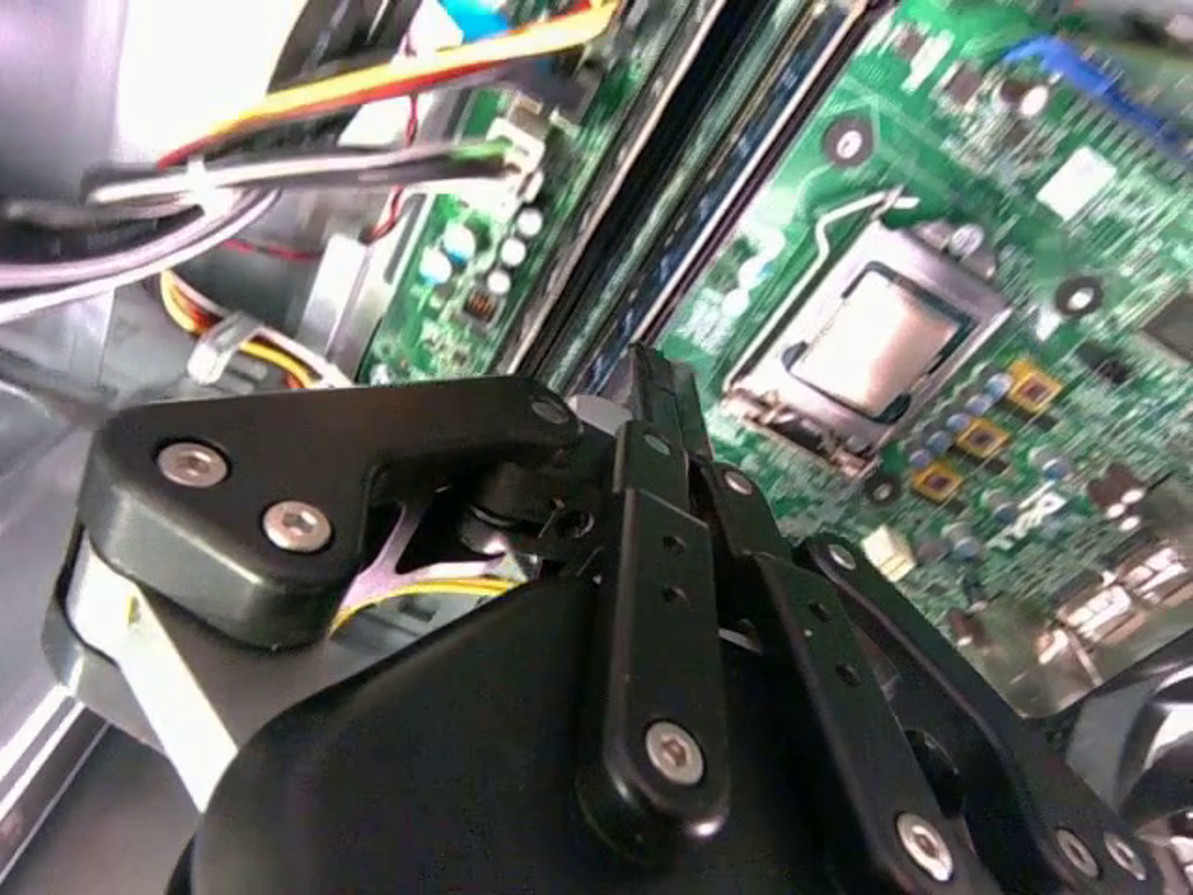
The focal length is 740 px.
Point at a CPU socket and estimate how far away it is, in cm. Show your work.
Position in the image: (850, 358)
Endpoints: (779, 438), (945, 256)
Size in pixels = sqrt((945 - 779)^2 + (438 - 256)^2) = 246 px
Actual size ≈ 6.5 cm
Depth = focal length * actual size / size in pixels = 740 * 6.5 / 246 = 19.6 cm
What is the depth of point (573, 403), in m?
0.140
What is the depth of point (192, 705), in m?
0.068
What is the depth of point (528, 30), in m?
0.128
